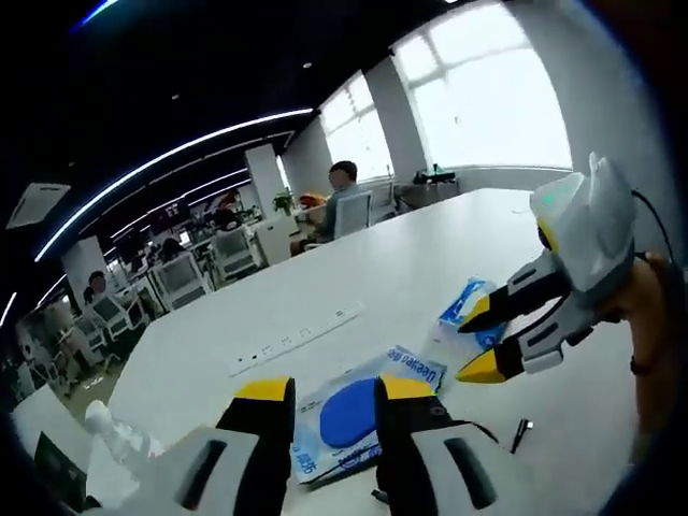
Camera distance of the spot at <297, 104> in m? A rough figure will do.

~3.8 m

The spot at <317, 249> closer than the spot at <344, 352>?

no

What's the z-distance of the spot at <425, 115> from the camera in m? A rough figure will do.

~2.1 m

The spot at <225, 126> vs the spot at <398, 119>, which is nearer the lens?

the spot at <398, 119>

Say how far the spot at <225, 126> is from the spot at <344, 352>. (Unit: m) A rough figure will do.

~4.8 m

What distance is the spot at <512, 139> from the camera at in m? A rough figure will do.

~1.3 m

